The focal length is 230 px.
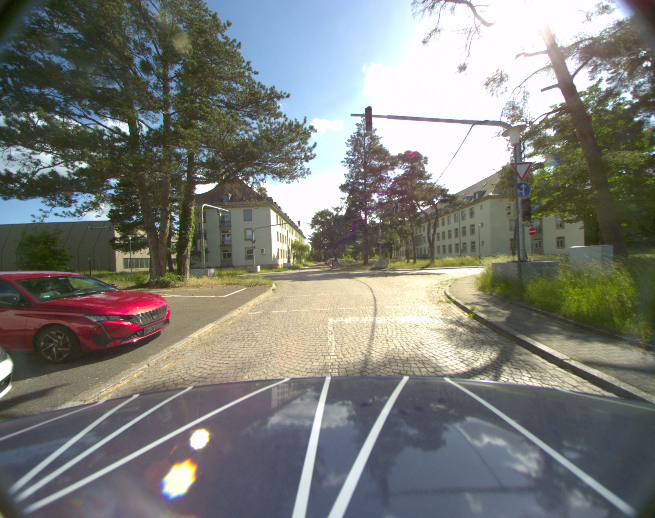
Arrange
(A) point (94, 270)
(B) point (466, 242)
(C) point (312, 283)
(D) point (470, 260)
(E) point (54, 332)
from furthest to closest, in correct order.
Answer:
(B) point (466, 242), (A) point (94, 270), (D) point (470, 260), (C) point (312, 283), (E) point (54, 332)

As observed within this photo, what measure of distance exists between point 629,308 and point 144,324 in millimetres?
8735

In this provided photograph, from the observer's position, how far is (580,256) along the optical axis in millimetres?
8675

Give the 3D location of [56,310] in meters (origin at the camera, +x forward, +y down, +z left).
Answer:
(3.86, 0.83, 4.57)

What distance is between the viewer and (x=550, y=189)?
61.2 feet

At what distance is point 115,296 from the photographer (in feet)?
17.2

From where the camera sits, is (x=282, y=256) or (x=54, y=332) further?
(x=282, y=256)

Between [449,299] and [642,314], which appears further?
[449,299]

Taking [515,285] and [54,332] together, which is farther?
[515,285]

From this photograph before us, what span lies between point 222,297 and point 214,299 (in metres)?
0.37

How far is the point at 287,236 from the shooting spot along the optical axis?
5664 cm

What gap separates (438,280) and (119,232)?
4651cm

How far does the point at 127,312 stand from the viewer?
4.30 m

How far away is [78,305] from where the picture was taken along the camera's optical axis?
14.1 ft

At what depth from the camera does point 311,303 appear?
8.61 m

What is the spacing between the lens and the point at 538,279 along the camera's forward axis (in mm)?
7782

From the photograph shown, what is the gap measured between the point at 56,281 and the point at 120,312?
2.03m

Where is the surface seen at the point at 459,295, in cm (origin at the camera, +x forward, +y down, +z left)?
(914, 134, -519)

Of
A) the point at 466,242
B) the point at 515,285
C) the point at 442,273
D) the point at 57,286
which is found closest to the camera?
the point at 57,286

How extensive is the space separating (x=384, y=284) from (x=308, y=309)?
6973mm

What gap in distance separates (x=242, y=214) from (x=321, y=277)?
27.8 metres

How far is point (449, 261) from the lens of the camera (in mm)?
30223

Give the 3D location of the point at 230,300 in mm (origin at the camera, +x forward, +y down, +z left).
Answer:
(10095, 1701, 4323)
